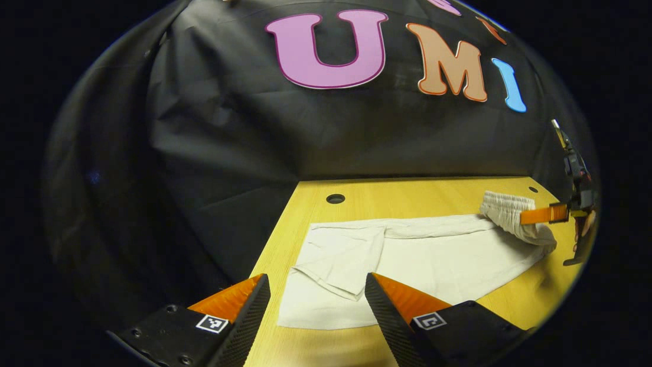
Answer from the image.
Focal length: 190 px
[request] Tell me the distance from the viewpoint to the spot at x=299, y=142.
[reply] 20.8 inches from the camera.
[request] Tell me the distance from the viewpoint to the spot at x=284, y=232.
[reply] 16.1 inches from the camera.
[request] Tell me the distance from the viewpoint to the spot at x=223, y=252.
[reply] 22.6 inches from the camera.
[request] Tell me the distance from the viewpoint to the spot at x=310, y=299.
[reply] 9.0 inches from the camera.
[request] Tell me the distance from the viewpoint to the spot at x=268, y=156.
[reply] 21.8 inches from the camera.
